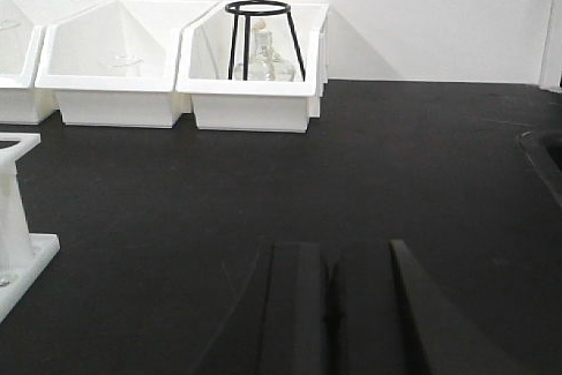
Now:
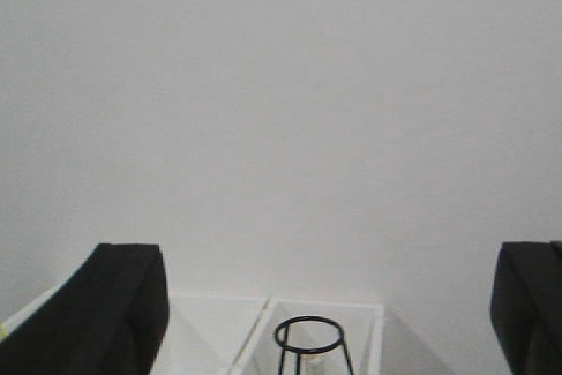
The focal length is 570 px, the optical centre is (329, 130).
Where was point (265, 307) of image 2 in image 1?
[216, 6]
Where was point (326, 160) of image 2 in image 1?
out of view
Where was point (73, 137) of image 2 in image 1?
out of view
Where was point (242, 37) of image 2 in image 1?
out of view
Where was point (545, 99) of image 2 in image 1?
out of view
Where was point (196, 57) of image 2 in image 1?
out of view
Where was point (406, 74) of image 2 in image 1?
out of view
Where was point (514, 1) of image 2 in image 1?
out of view
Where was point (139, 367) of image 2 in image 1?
on the gripper
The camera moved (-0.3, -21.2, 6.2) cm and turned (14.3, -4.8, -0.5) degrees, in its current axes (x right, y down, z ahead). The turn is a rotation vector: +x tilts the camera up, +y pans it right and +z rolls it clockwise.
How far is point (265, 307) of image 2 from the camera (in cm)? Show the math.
In image 1: (216, 6)
Lens distortion: small
Corrected for the turn = (216, 6) rotated by (-14.3, 4.8, 0.5) degrees = (268, 150)
Parallax in y = 150 - 307 = -157 px
Pixels from centre = 150 - 130 = 20 px
Depth = (focal length * move down - pixels from centre * move ahead) / parallax = (570 * (-21.2) - 20 * 6.2) / (-157) = (-12084 - 124) / (-157) = -12208 / (-157) = 77.8 cm
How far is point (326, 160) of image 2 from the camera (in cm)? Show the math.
In image 1: out of view, so can't triangulate
Estimated depth ~ 76.7 cm
